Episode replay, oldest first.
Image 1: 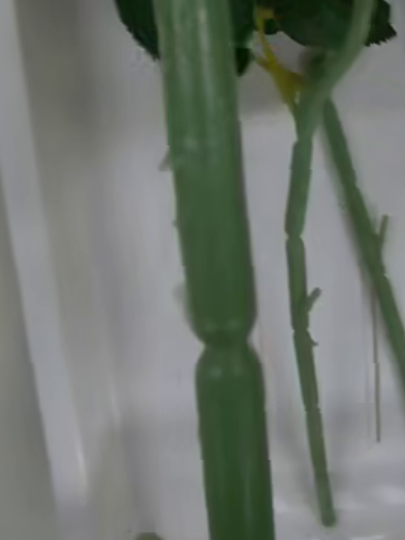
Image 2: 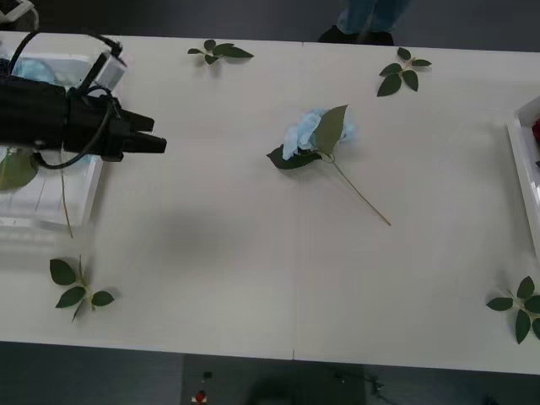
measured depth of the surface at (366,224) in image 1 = 208 millimetres
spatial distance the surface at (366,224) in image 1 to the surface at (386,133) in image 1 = 32 millimetres
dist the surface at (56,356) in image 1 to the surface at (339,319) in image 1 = 101 millimetres
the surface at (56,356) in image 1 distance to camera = 197 millimetres
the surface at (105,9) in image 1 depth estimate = 205 millimetres
